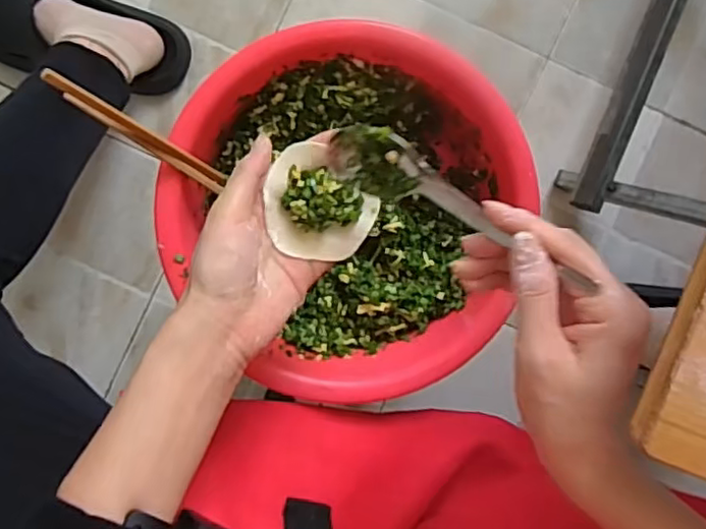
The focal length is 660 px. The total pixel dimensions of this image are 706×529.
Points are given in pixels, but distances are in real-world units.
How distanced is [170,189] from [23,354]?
168 mm

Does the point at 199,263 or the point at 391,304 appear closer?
the point at 199,263

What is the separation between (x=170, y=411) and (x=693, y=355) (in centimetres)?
24.1

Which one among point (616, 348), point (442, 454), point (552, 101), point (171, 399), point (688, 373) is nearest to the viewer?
point (688, 373)

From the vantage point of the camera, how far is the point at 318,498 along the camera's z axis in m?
0.467

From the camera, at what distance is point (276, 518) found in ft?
1.476

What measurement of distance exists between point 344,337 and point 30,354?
242mm

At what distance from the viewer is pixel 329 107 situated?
0.504 m

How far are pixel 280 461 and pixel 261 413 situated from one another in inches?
1.65

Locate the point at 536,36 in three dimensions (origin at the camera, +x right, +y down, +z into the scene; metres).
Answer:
(0.222, -0.279, 0.779)

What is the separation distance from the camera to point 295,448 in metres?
0.493

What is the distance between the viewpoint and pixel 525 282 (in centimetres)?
30.2

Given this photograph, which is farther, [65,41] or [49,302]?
[49,302]

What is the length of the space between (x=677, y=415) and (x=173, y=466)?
0.235m

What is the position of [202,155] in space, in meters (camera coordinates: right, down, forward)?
(-0.114, -0.083, 0.486)

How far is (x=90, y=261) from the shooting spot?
82.5cm

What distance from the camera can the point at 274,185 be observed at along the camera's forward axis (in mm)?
402

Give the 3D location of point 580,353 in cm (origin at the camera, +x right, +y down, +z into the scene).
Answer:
(10.1, 3.9, 29.9)

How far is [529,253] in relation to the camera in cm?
30.4

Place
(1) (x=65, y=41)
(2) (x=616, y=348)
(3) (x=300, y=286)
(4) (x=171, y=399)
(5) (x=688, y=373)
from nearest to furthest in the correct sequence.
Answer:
(5) (x=688, y=373) → (2) (x=616, y=348) → (4) (x=171, y=399) → (3) (x=300, y=286) → (1) (x=65, y=41)

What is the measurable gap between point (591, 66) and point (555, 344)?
0.596 metres

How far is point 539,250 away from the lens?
304 millimetres

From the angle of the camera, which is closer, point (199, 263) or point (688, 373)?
point (688, 373)
